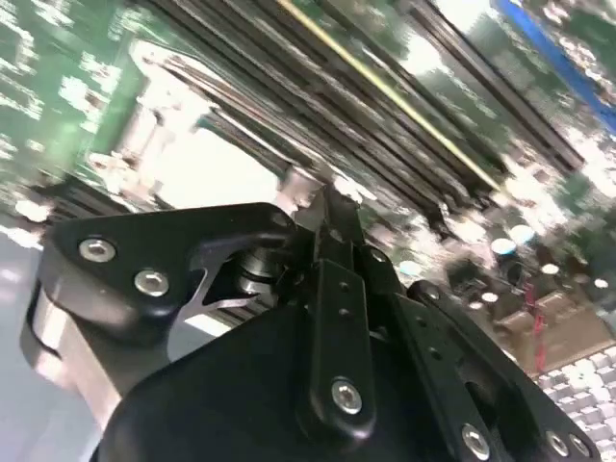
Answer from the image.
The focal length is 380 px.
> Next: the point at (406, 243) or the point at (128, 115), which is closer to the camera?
Depth-wise, of the point at (406, 243) and the point at (128, 115), the nearer is the point at (128, 115).
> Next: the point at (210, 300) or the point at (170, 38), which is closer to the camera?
Depth-wise, of the point at (210, 300) and the point at (170, 38), the nearer is the point at (210, 300).
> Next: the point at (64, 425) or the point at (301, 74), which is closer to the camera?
Depth-wise, of the point at (64, 425) and the point at (301, 74), the nearer is the point at (301, 74).
